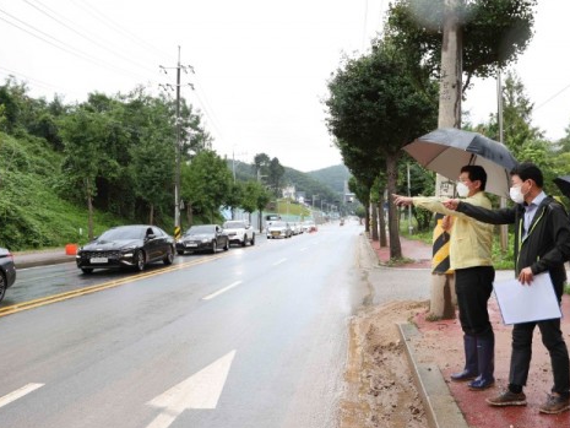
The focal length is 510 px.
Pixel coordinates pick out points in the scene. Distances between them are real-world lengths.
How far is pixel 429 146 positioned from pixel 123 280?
967 centimetres

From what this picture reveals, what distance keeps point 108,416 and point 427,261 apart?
1566 centimetres

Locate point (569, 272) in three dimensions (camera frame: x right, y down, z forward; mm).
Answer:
(7384, 1540, 13721)

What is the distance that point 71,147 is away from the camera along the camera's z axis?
90.1ft

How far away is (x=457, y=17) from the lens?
8.70m

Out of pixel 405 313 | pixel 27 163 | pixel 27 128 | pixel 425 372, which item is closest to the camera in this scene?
pixel 425 372

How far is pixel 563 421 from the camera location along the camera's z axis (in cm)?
371

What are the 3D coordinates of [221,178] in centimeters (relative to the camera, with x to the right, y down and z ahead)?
(-621, -344, 4945)

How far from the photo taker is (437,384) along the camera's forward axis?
4521 millimetres

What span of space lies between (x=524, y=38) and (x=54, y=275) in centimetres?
1302

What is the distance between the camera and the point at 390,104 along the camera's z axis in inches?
659

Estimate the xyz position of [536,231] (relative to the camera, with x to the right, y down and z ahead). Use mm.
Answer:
(1890, 132, 3969)

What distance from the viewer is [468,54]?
992 cm

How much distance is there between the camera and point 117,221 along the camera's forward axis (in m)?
38.4

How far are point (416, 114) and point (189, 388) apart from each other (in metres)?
14.0

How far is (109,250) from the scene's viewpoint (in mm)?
14587

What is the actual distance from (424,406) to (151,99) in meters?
55.6

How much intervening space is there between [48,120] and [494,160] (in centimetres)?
4239

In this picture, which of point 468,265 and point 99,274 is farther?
point 99,274

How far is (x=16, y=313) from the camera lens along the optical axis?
831cm

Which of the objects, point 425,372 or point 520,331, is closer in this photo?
point 520,331

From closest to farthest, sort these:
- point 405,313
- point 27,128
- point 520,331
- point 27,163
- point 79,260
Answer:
point 520,331 → point 405,313 → point 79,260 → point 27,163 → point 27,128

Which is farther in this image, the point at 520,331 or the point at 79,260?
the point at 79,260
